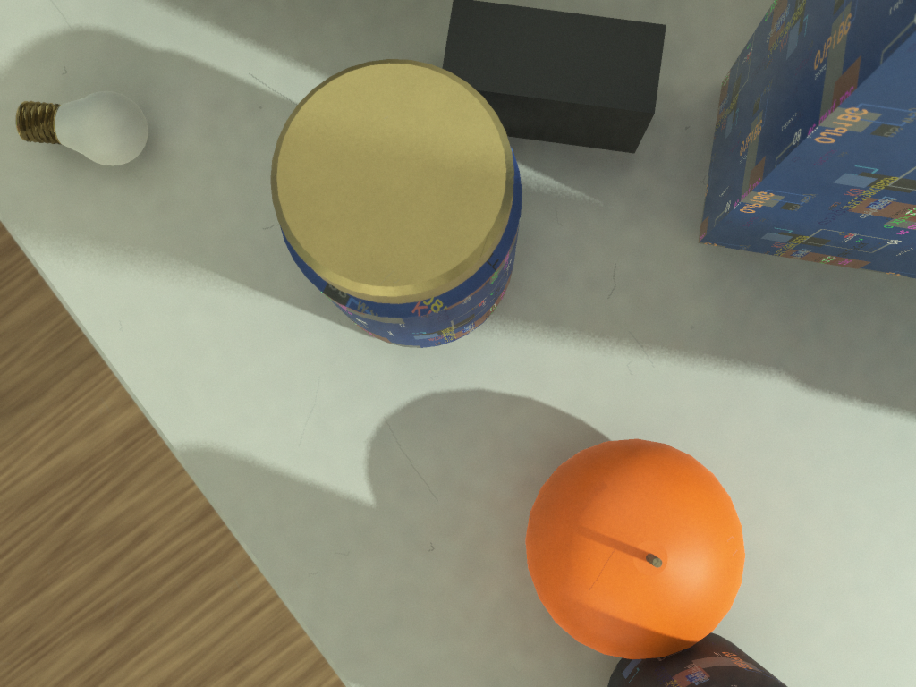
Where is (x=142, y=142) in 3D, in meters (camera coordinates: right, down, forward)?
(-0.108, -0.069, 0.311)

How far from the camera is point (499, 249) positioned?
9.24 inches

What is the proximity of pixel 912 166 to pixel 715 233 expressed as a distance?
3.42 inches

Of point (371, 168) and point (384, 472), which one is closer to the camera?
point (371, 168)

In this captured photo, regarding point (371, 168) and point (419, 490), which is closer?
point (371, 168)

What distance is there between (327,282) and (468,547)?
0.386 feet

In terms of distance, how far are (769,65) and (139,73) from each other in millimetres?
215

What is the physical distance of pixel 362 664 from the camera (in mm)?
300

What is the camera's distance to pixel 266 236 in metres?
0.318

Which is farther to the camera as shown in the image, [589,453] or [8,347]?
[8,347]

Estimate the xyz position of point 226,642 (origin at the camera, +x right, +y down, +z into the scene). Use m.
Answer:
(-0.276, 0.358, 1.087)

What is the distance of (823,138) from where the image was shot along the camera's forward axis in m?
0.205

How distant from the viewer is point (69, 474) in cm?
111.7

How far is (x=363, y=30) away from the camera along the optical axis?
326 millimetres

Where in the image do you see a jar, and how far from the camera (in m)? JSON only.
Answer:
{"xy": [400, 199], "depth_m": 0.219}

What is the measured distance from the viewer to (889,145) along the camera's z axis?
20.2cm

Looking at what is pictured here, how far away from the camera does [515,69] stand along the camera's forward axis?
0.282 meters

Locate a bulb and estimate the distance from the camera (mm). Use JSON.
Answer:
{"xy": [88, 126], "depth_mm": 299}

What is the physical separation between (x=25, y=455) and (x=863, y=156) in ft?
3.675
